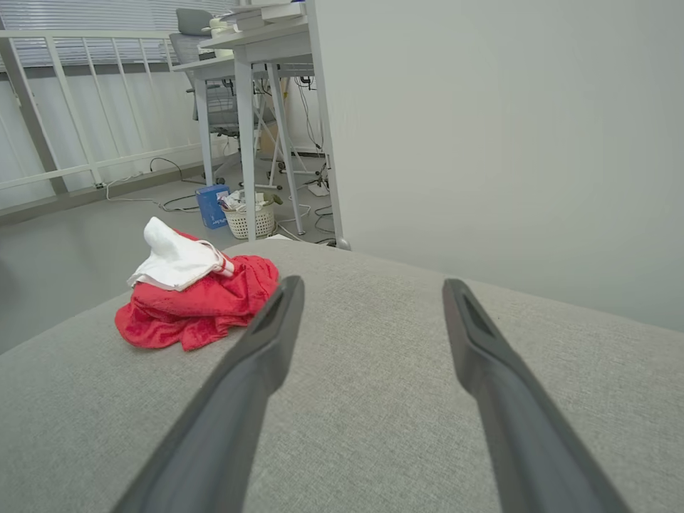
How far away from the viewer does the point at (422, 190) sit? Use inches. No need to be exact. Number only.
27
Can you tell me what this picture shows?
A gripper's two fingers reach over a grey fabric surface with a crumpled red and white cloth pile on it, with a desk, an office chair and a railing in the background.
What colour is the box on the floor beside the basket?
The box is blue.
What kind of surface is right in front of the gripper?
A grey fabric-covered surface
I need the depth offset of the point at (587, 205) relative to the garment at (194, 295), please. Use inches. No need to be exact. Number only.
5
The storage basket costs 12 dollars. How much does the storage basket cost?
12 dollars
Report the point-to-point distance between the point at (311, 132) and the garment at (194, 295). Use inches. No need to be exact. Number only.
113
